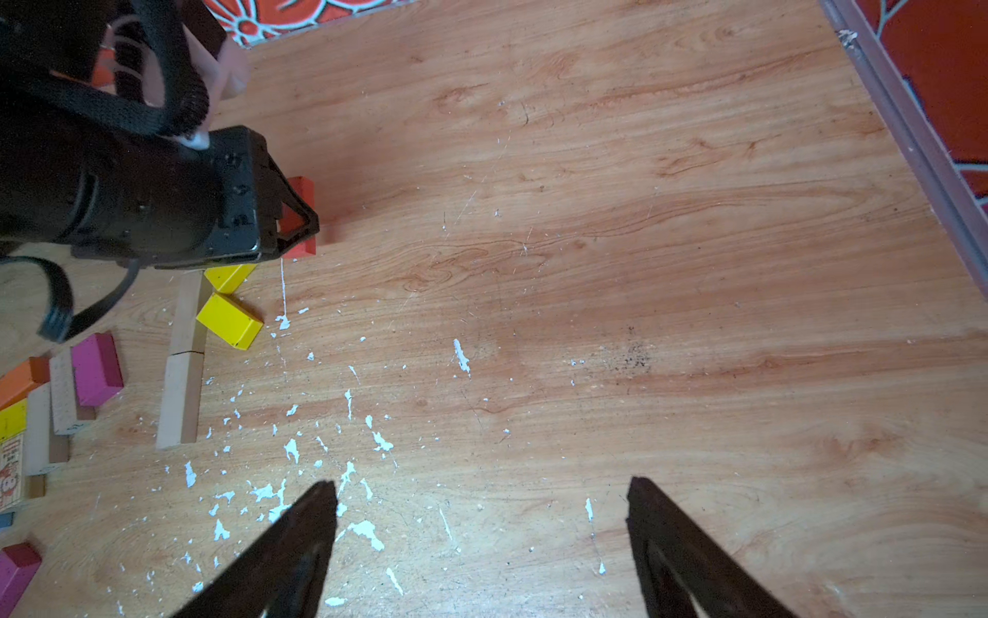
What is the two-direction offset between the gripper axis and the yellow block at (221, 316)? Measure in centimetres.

Left 25.1 centimetres, then down 7.0 centimetres.

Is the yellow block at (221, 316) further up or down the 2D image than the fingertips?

Up.

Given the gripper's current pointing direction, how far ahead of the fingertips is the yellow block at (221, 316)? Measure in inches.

Roughly 8.8 inches.

